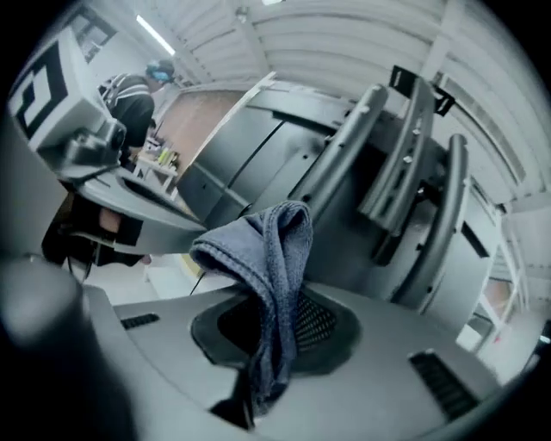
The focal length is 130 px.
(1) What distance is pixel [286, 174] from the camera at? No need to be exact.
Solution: 11 inches
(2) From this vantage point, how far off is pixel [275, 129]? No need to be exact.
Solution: 14 inches
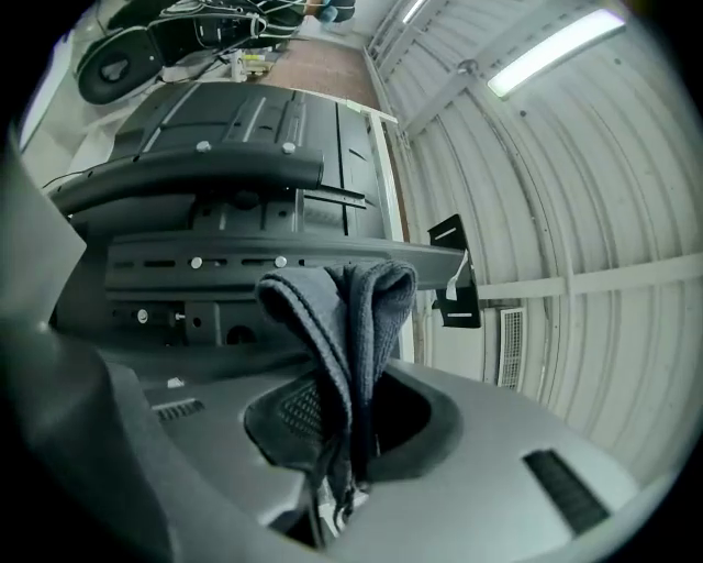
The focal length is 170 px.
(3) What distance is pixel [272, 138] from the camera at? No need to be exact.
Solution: 7 inches
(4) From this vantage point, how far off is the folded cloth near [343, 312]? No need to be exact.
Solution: 3 inches
